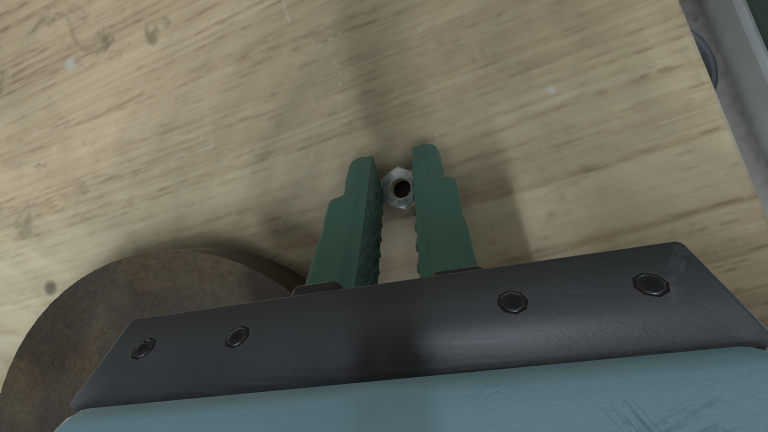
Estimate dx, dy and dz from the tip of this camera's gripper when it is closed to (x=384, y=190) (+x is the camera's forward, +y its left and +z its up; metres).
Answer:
(0.004, 0.005, -0.008)

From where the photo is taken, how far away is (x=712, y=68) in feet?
2.252

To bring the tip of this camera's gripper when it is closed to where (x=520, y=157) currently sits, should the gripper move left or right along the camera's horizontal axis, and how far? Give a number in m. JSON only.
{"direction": "right", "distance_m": 0.054}

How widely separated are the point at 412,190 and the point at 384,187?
0.041ft

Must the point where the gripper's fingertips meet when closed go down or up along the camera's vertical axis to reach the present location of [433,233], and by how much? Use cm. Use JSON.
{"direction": "down", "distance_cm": 2.4}

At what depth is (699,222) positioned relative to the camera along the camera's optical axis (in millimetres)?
140

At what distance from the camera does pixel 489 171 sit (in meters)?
0.155

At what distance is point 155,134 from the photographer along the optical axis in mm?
187

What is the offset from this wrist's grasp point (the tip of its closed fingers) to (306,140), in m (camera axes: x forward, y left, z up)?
(0.020, 0.043, 0.018)

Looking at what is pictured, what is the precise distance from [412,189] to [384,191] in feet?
0.041

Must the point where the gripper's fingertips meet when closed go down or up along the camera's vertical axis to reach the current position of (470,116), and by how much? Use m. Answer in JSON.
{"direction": "up", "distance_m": 0.025}

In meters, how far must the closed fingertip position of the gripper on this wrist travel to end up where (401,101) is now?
0.036

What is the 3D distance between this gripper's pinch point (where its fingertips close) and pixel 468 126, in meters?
0.039

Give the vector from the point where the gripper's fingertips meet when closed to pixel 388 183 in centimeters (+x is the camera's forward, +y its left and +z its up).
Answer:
(0.4, 0.4, -0.5)

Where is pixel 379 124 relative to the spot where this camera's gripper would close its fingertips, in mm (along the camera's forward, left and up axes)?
(14, 8, 24)

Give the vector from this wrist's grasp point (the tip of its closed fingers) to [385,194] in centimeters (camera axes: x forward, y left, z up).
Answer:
(0.4, 0.5, -1.0)

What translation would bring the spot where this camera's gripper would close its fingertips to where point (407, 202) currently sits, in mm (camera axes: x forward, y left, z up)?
(2, -5, -13)

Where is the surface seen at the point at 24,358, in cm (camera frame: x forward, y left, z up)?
(16.7, 17.1, -6.8)

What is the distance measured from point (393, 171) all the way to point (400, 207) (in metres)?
0.016

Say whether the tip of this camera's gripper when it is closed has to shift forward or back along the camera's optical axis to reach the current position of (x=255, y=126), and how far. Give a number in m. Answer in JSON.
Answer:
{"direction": "forward", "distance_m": 0.025}
